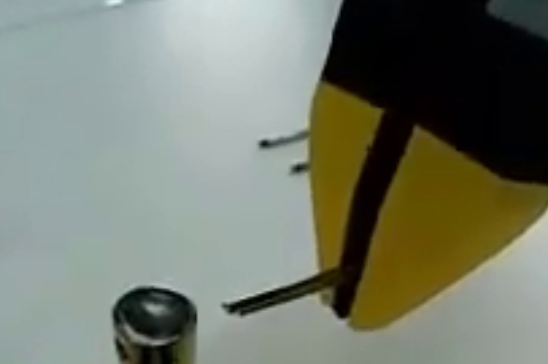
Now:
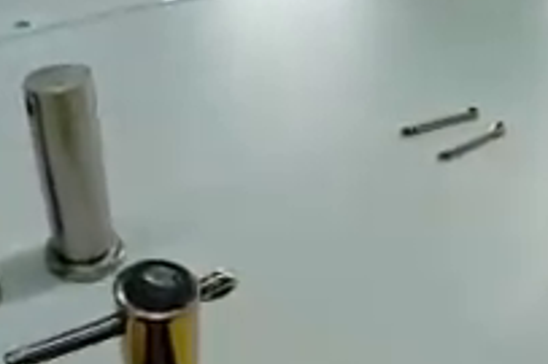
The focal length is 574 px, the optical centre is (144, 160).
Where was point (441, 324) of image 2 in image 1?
[259, 347]
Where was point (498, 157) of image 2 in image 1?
hidden
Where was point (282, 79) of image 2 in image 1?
[151, 93]
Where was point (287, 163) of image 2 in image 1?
[133, 180]
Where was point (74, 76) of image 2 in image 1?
out of view
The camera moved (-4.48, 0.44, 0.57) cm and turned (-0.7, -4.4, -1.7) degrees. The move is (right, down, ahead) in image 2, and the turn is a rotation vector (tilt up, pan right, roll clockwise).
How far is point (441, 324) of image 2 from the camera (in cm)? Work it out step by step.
Match in image 1: (259, 347)
Lens distortion: too large to triangulate
Depth by eye ~ 15.0 cm
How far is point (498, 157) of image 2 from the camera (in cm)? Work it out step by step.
Match in image 1: hidden, so can't triangulate
Depth by eye ~ 22.2 cm
